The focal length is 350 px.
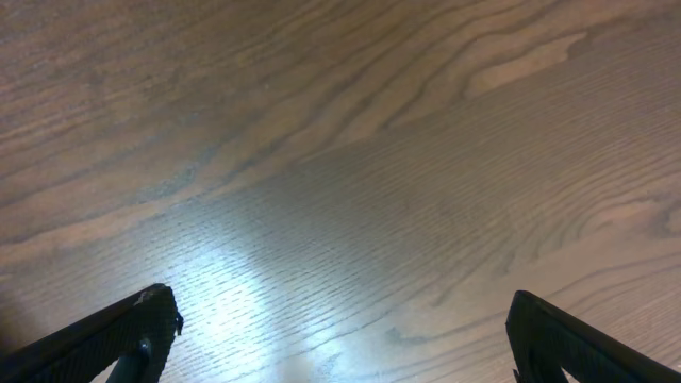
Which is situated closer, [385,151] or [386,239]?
[385,151]

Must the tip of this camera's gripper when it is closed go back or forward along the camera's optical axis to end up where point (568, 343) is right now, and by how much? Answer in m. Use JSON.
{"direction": "back", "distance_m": 0.025}

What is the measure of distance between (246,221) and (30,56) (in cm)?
16.9

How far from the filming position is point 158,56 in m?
0.225

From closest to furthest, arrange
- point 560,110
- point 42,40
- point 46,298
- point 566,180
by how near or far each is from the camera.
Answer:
point 42,40 → point 46,298 → point 560,110 → point 566,180

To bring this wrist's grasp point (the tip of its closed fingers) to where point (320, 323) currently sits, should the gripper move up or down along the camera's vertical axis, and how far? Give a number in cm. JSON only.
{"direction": "down", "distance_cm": 8.4}

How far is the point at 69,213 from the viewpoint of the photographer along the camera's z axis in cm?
23.7

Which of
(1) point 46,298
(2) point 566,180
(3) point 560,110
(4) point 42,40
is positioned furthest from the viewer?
(2) point 566,180

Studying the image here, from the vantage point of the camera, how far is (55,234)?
238 millimetres

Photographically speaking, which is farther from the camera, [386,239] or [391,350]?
[391,350]

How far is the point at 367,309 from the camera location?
0.312m

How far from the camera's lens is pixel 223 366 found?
293mm

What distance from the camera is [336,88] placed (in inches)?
10.11

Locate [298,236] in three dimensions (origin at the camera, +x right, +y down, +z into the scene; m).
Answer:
(-0.031, 0.038, 0.279)

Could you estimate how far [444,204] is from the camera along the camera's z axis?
0.303 m

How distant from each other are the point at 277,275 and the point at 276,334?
0.057 meters

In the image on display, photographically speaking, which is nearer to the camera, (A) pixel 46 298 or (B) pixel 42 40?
(B) pixel 42 40

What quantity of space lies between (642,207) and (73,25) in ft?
1.691

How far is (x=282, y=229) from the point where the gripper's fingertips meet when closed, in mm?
185

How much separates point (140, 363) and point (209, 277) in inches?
7.74

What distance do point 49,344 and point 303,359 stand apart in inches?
10.99

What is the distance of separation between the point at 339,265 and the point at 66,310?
0.683 ft

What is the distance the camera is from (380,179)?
0.283 metres

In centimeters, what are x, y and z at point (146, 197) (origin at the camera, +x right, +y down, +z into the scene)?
(-13.7, 0.5, 24.5)

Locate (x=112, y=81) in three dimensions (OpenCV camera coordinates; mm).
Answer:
(-147, -71, 223)

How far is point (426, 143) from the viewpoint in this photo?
0.933 feet

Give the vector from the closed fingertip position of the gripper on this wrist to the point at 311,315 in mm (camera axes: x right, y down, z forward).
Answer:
(-23, 74, 206)
